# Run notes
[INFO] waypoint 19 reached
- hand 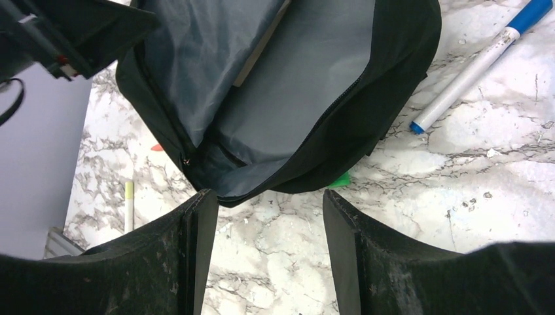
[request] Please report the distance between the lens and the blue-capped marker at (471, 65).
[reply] Somewhere near 25.3 cm.
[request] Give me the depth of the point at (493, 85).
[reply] Estimated at 25.3 cm.
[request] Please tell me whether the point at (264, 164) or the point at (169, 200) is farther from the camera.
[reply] My answer is the point at (169, 200).
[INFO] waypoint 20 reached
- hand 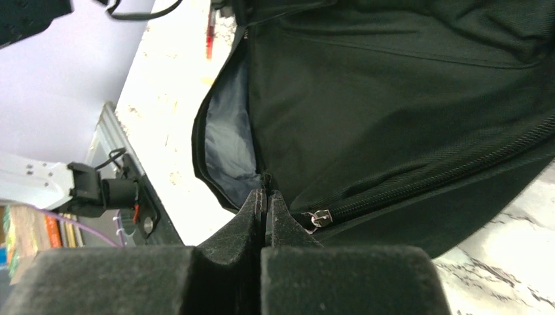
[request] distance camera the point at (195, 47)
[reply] Maybe 49.6 cm.
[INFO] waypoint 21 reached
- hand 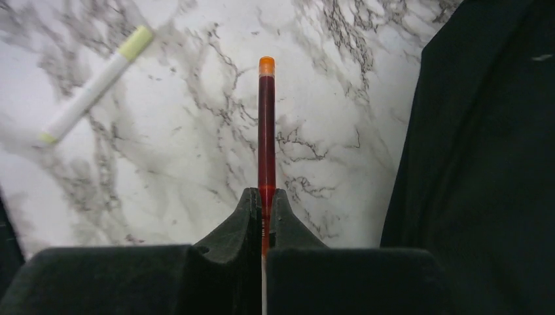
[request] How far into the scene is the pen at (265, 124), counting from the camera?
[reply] I'd say 16.1 cm.
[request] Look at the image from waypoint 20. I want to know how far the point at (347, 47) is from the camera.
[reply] Close to 25.5 cm.
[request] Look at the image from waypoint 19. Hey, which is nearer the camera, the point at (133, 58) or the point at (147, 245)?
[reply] The nearer one is the point at (147, 245).
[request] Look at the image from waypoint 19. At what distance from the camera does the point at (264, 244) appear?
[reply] 35.9 cm, roughly.
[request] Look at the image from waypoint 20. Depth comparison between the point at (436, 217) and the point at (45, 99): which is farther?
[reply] It's the point at (45, 99).
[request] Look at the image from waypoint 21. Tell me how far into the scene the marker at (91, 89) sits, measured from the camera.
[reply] 23.7 cm.
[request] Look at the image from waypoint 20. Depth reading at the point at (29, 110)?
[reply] Close to 63.5 cm.
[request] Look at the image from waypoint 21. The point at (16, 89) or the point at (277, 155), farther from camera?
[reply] The farther one is the point at (16, 89).
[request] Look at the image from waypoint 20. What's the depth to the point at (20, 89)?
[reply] The camera is 59.9 cm from the point at (20, 89).
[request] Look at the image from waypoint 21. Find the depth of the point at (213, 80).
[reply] 23.1 cm, roughly.
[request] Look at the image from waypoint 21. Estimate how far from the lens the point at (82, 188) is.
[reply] 21.9 cm.
